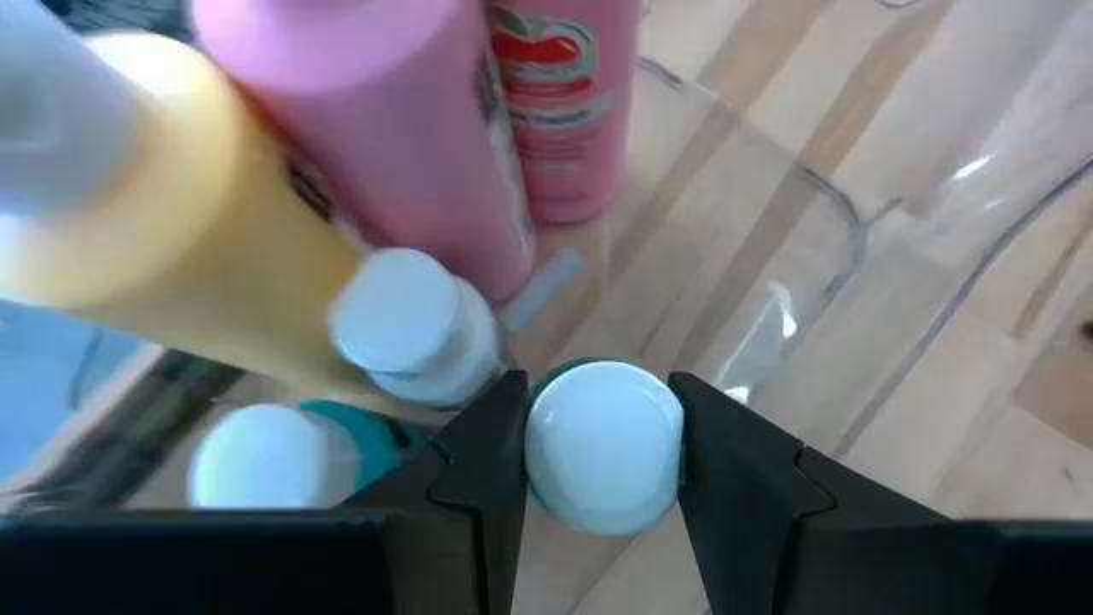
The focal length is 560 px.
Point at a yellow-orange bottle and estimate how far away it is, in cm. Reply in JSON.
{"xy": [164, 241], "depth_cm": 8.6}
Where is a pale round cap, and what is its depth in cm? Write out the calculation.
Position in the image: (605, 421)
Edges: (594, 531), (611, 361)
Apparent span = √((611 − 594)² + (531 − 361)²) = 171 px
Actual span ≈ 2.7 cm
Distance from the camera = focal length × actual span ÷ apparent span = 560 × 2.7 ÷ 171 = 8.8 cm
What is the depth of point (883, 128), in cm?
23.4
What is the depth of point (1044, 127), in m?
0.229
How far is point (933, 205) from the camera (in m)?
0.223
